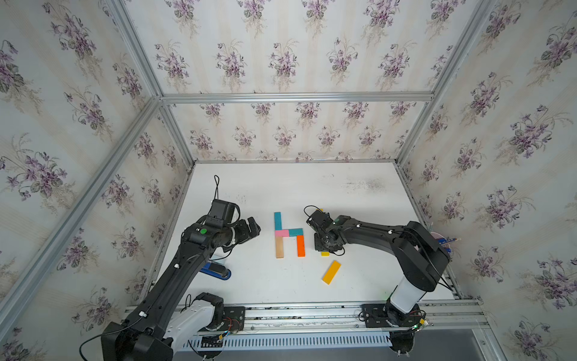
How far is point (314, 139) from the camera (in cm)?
117.5
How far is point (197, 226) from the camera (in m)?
0.544
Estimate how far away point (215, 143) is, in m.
1.169
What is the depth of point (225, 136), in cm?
115.1
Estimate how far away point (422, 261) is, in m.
0.467
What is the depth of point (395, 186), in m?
1.135
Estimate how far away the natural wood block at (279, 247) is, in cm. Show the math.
Edges: (279, 236), (279, 258)
Real size ≈ 9.1 cm
Size in the image = 258 − 236 = 22 px
Focal length ≈ 220 px
Distance from the camera = focal length × real size / size in the image = 220 × 9.1 / 22 = 91.0 cm
